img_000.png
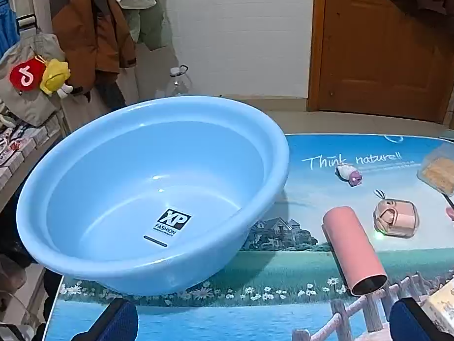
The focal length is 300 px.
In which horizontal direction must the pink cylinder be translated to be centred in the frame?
left
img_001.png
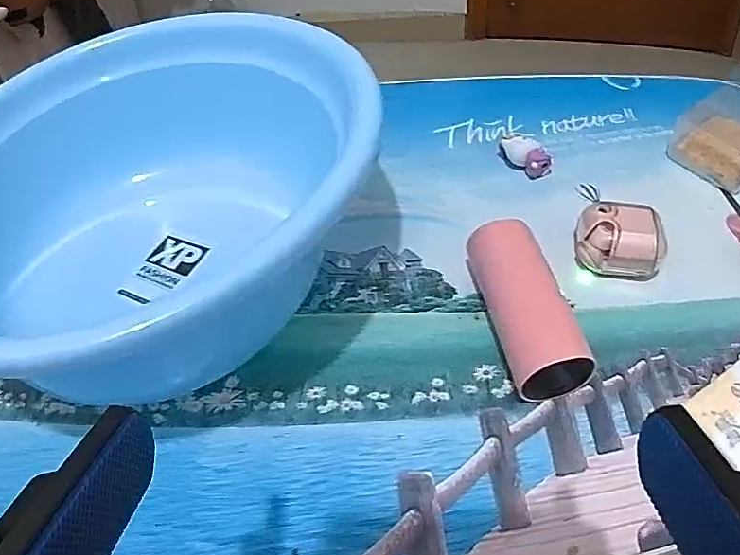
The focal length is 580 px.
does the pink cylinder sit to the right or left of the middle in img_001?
right
